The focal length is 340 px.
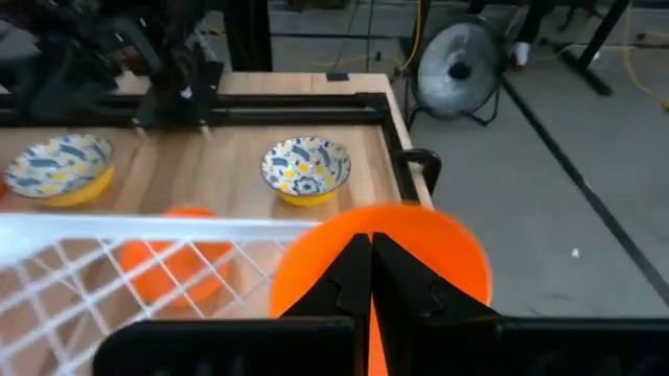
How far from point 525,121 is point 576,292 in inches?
47.97

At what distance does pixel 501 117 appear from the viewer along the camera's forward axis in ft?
7.303

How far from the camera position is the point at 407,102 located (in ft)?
7.241

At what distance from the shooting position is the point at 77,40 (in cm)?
33.5

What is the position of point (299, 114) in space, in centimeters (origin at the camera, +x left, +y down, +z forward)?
(7.6, -13.5, 61.3)

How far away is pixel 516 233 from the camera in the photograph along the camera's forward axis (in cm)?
159.5

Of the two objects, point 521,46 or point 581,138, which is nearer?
point 581,138

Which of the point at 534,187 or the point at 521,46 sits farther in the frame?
the point at 521,46

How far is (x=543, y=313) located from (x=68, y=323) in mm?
1504

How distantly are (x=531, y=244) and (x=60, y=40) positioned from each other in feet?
5.674

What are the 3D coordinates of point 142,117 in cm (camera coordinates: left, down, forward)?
(32.8, -11.8, 55.6)

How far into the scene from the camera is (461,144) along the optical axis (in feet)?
6.589

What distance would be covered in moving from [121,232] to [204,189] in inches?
9.00

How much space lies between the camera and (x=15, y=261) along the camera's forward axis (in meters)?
0.257

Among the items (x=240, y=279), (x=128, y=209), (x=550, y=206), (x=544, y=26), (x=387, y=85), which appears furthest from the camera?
(x=544, y=26)

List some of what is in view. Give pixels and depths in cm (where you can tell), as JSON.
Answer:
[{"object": "orange strip", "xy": [375, 337]}, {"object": "fan", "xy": [457, 65], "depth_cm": 184.7}]

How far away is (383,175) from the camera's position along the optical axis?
542 mm

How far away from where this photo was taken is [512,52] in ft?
8.969
